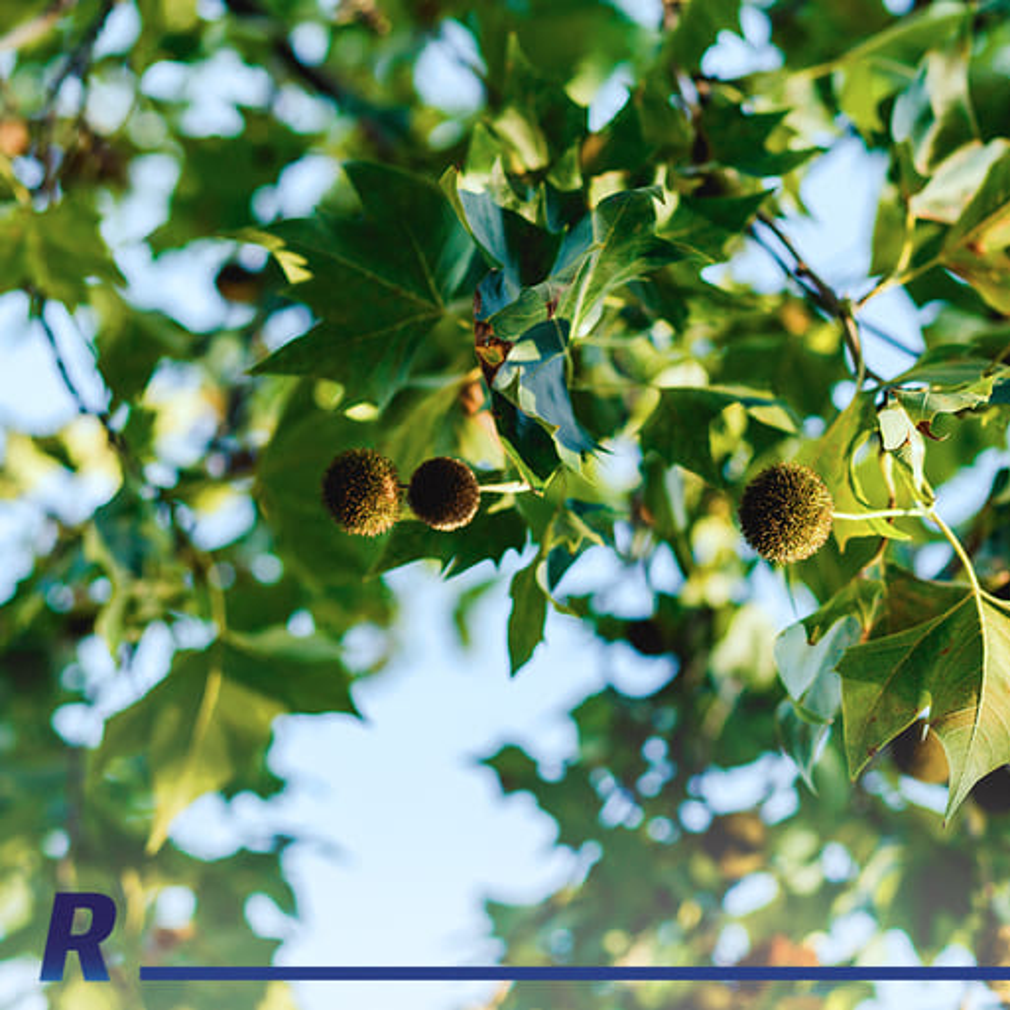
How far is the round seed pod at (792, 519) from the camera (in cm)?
88.7
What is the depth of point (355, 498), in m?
0.916
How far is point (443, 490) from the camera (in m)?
0.892
